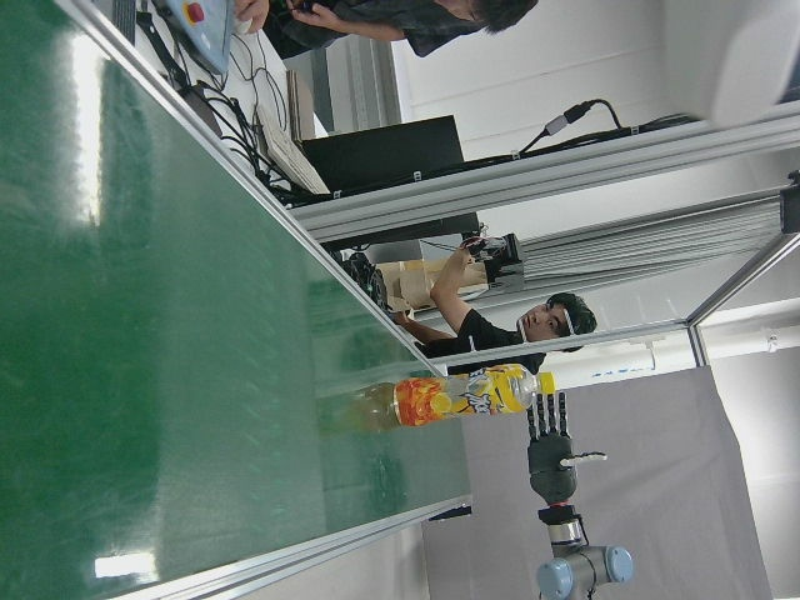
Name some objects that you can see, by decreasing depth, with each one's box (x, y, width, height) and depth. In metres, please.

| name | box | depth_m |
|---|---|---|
| gray curtain | [422, 368, 352, 232] | 1.634 |
| white keyboard | [258, 106, 72, 88] | 1.261 |
| black computer monitor | [302, 116, 162, 75] | 1.214 |
| yellow drink bottle | [394, 364, 162, 62] | 0.833 |

